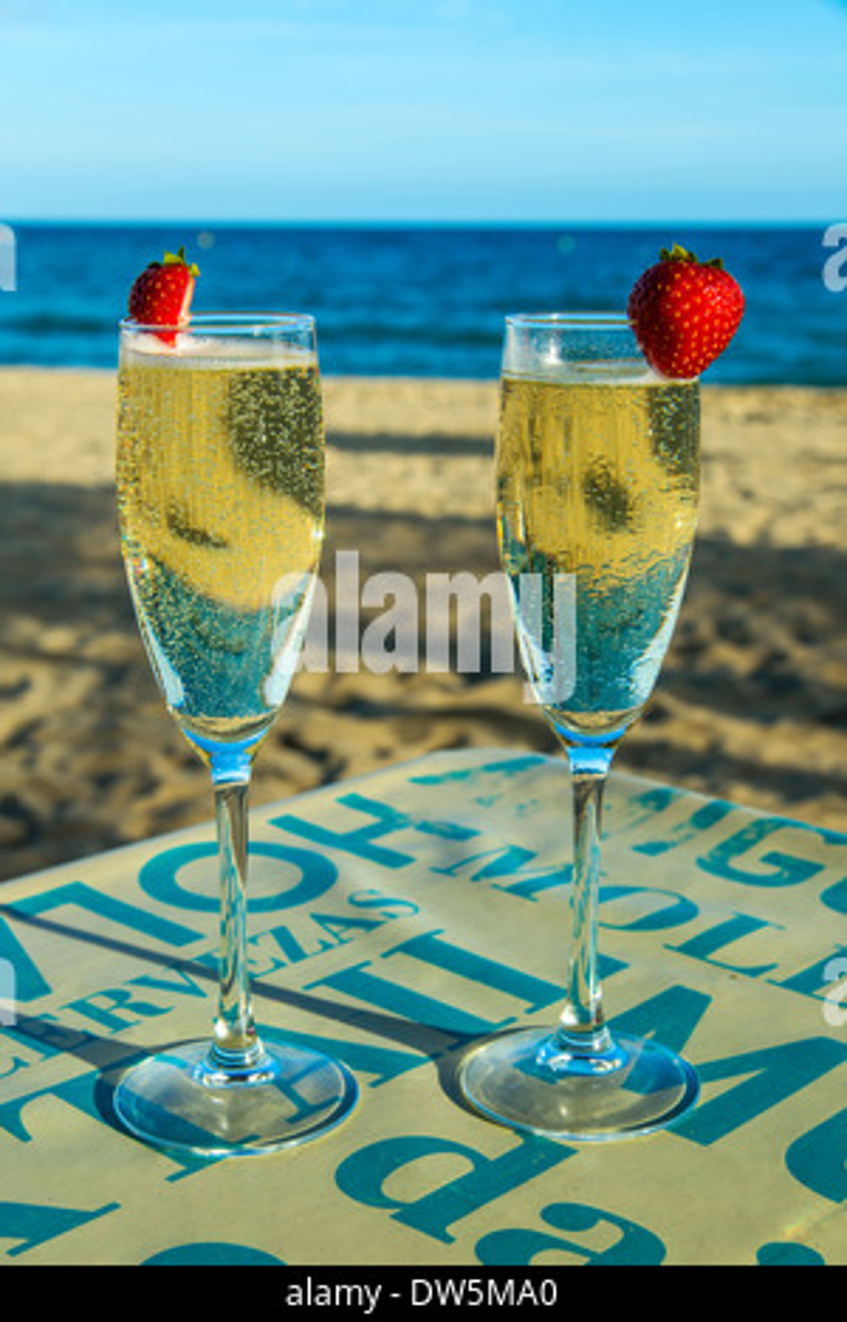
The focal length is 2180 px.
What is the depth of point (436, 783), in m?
0.78
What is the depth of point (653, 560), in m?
0.57
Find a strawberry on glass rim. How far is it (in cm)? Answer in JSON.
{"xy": [684, 312], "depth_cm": 55.1}
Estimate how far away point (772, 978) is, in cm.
62.3
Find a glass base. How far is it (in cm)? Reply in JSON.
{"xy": [232, 1100], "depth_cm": 57.3}
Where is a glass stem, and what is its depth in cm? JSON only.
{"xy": [585, 908], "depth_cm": 58.9}
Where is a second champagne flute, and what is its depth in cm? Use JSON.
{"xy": [588, 670], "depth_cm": 57.7}
